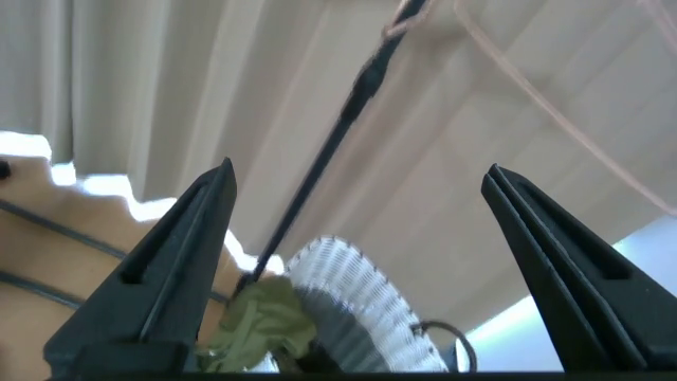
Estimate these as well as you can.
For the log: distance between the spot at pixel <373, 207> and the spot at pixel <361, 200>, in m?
0.046 m.

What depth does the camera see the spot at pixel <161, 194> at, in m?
1.018 m.

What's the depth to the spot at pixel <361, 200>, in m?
0.989 m.

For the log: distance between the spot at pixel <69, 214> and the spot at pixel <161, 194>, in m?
0.225 m.

